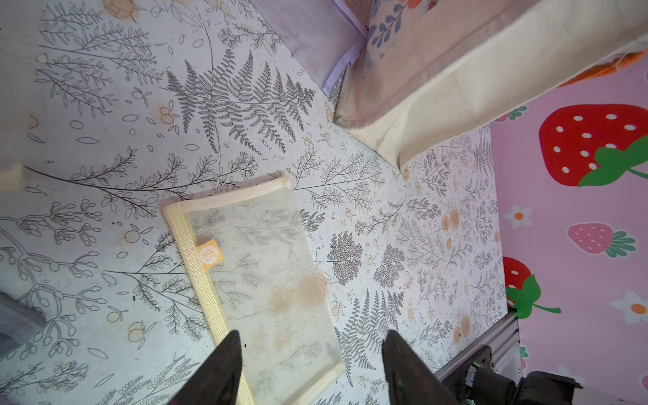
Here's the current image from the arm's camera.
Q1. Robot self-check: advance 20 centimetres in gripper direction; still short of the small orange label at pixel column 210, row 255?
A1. no

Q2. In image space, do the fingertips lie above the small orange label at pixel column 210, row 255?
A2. no

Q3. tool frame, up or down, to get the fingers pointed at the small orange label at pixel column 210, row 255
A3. down

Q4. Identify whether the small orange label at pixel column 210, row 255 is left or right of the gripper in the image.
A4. left

